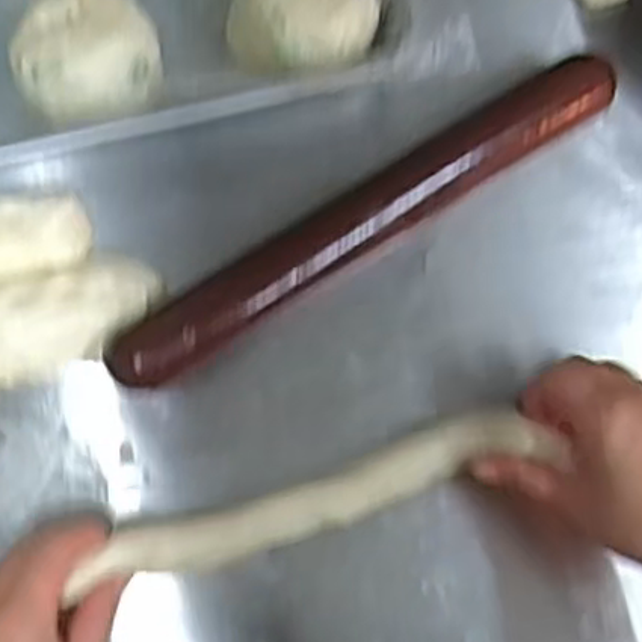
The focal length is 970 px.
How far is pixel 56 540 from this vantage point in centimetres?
43.8

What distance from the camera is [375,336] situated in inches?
22.24

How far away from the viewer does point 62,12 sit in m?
0.532

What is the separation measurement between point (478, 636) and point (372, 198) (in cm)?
24.7

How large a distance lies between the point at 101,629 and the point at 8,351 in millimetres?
156

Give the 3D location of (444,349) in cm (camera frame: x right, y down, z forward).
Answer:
(7.1, 1.9, 56.5)

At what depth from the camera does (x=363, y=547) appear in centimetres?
52.7

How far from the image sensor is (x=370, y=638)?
517 millimetres

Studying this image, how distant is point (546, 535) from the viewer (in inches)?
21.73

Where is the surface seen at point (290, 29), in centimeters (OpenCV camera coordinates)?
(-1.7, -15.2, 54.1)

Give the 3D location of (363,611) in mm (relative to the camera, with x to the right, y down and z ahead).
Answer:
(23, 161, 520)

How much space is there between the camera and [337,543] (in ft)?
1.725

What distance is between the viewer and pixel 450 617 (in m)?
0.520

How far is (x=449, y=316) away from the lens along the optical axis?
0.572 m

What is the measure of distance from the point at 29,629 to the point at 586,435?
27.9 cm

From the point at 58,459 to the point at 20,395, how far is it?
0.042 meters

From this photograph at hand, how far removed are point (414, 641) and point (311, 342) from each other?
177 mm
